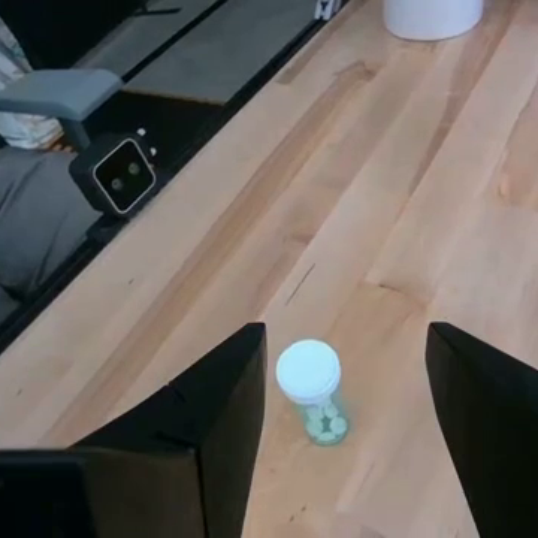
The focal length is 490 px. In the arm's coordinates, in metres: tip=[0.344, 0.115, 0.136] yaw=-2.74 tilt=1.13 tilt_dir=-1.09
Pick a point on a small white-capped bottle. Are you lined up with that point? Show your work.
Small white-capped bottle: at (313, 390)
Going straight down, the gripper lands at: (387, 532)
Offset right in the picture ≈ -0.023 m
Offset up in the picture ≈ 0.037 m
Picture right, in the arm's axes = (cos(yaw), sin(yaw)) = (cos(-2.74), sin(-2.74)) = (-0.920, -0.391)
Picture up, in the arm's axes = (-sin(yaw), cos(yaw)) = (0.391, -0.920)
Move = offset right × picture right + offset up × picture up = -0.023 × (-0.920, -0.391) + 0.037 × (0.391, -0.920) = (0.036, -0.025) m
New position = tip + move = (0.344, 0.115) + (0.036, -0.025) = (0.380, 0.090) m
Distance to move = √(0.036² + (-0.025)²) = 0.044 m
Lined up (within 0.02 m)? 0.044 ≥ 0.02, so no
